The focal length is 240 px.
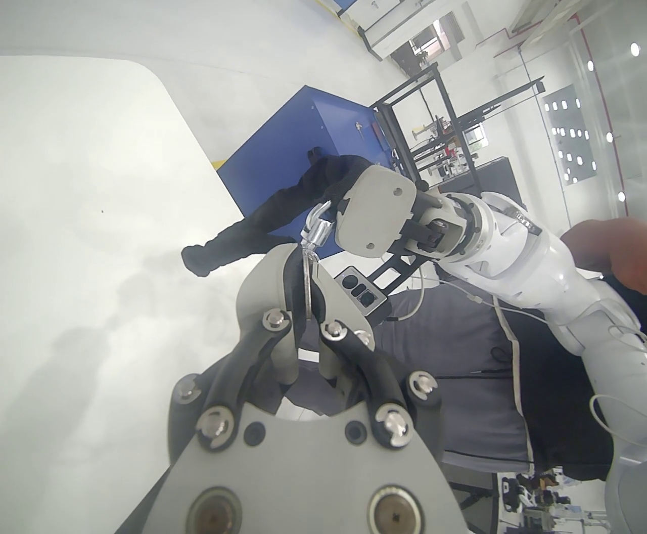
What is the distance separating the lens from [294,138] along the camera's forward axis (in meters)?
0.616

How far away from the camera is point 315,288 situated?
0.394ft

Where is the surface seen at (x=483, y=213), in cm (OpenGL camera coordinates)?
(16.7, 5.3, -23.2)

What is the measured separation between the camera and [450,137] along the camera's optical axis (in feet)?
9.426

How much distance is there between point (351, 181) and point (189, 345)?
366mm

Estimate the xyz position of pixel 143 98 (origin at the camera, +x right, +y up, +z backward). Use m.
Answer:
(-0.315, 0.312, -0.422)

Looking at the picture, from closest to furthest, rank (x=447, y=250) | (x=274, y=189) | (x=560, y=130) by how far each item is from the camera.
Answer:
1. (x=447, y=250)
2. (x=274, y=189)
3. (x=560, y=130)

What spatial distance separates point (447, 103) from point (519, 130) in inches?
214.20

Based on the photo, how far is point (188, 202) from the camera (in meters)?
0.445

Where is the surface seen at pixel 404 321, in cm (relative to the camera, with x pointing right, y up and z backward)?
(23.0, -13.8, -61.1)

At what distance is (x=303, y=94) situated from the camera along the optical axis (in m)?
0.569

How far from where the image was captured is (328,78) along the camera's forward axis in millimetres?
3088

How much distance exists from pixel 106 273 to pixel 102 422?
189 mm

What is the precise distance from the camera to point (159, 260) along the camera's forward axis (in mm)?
380

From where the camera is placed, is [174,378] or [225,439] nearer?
[225,439]

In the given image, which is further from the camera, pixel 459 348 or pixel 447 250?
pixel 459 348

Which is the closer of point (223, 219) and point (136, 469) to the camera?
point (136, 469)

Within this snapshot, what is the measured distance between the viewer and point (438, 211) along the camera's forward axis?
0.582ft

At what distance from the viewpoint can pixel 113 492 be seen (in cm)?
25.9

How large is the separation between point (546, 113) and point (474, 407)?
7201 millimetres

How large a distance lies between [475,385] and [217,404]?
0.536 m

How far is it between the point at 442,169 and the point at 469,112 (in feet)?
6.838

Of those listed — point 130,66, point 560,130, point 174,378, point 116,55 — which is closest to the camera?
point 174,378
